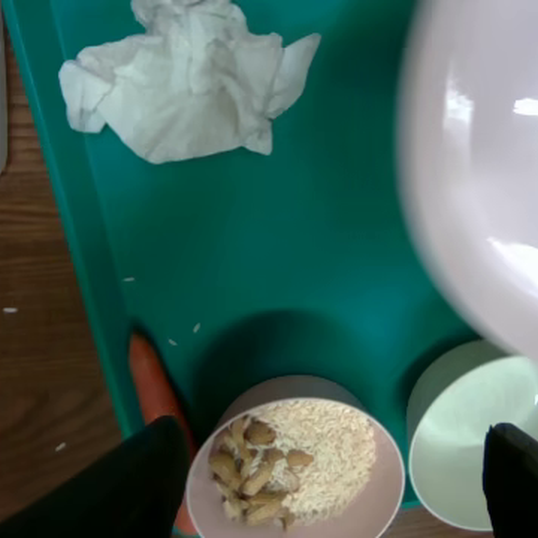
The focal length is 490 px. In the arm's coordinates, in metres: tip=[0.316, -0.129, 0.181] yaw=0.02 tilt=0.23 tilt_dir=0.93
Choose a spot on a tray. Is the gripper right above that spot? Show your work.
Tray: pixel (241, 247)
Spot straight below the gripper: (289, 241)
Error right in the image ≈ -0.026 m
Error up in the image ≈ -0.002 m
Image right, in the arm's axes = (cos(yaw), sin(yaw)) = (cos(0.02), sin(0.02)) = (1.000, 0.020)
Image up, in the arm's axes = (-sin(yaw), cos(yaw)) = (-0.020, 1.000)
Move = error right * image right + error up * image up = -0.026 * (1.000, 0.020) + (-0.002) * (-0.020, 1.000) = (-0.026, -0.003) m
New position = tip + move = (0.316, -0.129) + (-0.026, -0.003) = (0.290, -0.132) m
Distance to move = sqrt((-0.026)^2 + (-0.003)^2) = 0.026 m
Lined up (within 0.02 m)? 0.026 >= 0.02, so no
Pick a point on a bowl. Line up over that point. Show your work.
Bowl: pixel (480, 389)
Spot straight below the gripper: (289, 241)
Error right in the image ≈ 0.115 m
Error up in the image ≈ -0.093 m
Image right, in the arm's axes = (cos(yaw), sin(yaw)) = (cos(0.02), sin(0.02)) = (1.000, 0.020)
Image up, in the arm's axes = (-sin(yaw), cos(yaw)) = (-0.020, 1.000)
Move = error right * image right + error up * image up = 0.115 * (1.000, 0.020) + (-0.093) * (-0.020, 1.000) = (0.117, -0.091) m
New position = tip + move = (0.316, -0.129) + (0.117, -0.091) = (0.433, -0.220) m
Distance to move = sqrt(0.117^2 + (-0.091)^2) = 0.148 m
Lined up to begin with (within 0.02 m)? 0.148 >= 0.02, so no
